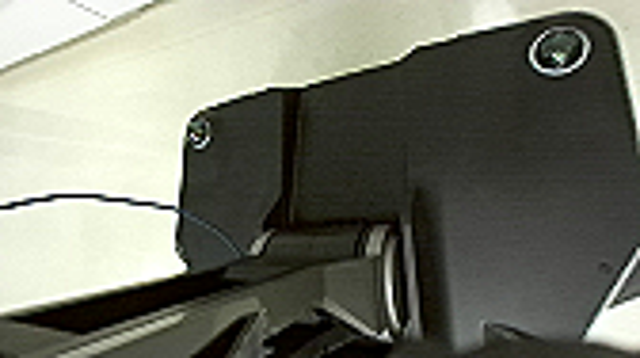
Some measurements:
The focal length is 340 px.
In this image, the depth of the spot at (447, 192) is roughly 401 mm.
In this image, the depth of the spot at (287, 97) is roughly 561 mm.
The spot at (413, 249) lies at roughly 389 mm from the camera.
